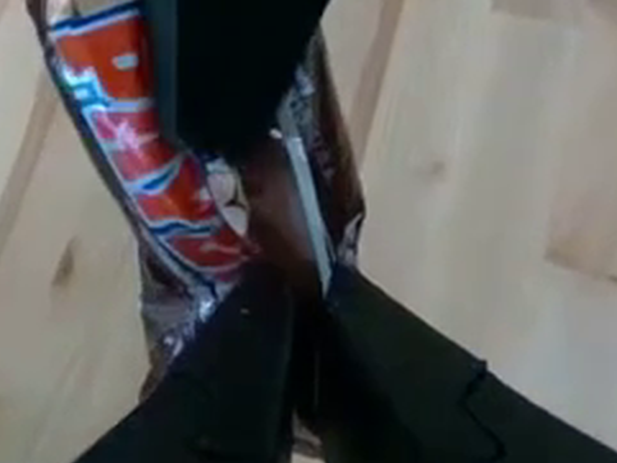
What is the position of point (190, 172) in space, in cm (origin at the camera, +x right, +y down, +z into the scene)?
(-1.4, -0.7, 9.5)

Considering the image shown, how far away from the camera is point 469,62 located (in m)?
0.41

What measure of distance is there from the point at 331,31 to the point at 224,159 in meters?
0.34

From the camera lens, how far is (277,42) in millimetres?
91

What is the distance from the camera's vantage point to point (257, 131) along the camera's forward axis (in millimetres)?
95

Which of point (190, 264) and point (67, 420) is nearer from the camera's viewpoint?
point (190, 264)

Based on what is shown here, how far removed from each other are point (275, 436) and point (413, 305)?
12.50 inches

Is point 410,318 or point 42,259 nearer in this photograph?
point 410,318

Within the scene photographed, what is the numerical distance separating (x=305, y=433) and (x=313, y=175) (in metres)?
0.03

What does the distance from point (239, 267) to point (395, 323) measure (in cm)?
2.3

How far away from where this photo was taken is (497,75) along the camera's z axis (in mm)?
408

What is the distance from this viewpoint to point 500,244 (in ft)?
1.26

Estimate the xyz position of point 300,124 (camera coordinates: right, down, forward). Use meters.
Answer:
(-0.001, -0.013, 0.099)

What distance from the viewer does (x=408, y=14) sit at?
0.42 m

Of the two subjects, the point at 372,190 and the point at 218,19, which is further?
the point at 372,190

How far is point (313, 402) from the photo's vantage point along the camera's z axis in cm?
9.7

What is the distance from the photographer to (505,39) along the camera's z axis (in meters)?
0.41

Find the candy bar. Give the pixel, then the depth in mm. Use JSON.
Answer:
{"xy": [167, 175], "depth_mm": 95}
